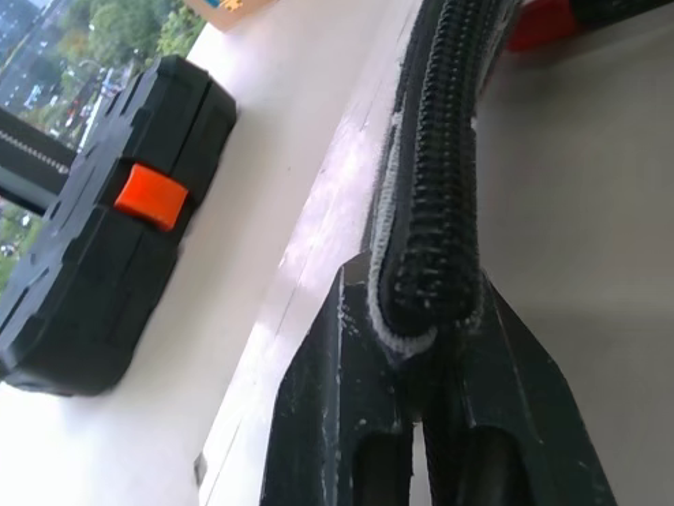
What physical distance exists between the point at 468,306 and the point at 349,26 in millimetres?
282

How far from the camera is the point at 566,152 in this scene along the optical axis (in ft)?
0.519

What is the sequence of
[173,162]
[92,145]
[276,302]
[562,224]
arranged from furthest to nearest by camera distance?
[92,145]
[173,162]
[276,302]
[562,224]

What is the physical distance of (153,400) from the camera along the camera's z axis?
10.36 inches

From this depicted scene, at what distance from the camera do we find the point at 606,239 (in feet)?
0.443

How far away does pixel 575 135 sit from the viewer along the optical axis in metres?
0.159

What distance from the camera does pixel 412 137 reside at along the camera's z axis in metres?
0.066

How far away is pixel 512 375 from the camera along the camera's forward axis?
6.3 centimetres

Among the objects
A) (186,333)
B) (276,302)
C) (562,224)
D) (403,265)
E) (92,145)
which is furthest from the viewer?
(92,145)

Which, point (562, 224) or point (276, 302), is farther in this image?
point (276, 302)

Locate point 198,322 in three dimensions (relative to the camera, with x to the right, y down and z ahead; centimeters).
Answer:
(-6.8, 3.4, 26.9)

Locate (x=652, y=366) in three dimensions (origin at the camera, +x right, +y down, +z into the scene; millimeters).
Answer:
(67, 24, 113)

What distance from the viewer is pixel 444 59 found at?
0.069 metres

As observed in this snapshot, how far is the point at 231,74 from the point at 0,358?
0.849 feet

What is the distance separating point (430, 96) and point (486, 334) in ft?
0.100

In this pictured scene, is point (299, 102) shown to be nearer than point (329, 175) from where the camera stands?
No

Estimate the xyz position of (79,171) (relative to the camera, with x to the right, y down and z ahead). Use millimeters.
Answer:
(-168, -54, 356)

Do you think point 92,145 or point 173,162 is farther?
point 92,145

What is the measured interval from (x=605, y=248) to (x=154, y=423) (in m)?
0.207

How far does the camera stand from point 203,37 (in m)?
0.557

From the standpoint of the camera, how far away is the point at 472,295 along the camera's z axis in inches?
2.39

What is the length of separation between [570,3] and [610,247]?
0.273ft

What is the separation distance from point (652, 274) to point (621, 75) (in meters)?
0.069
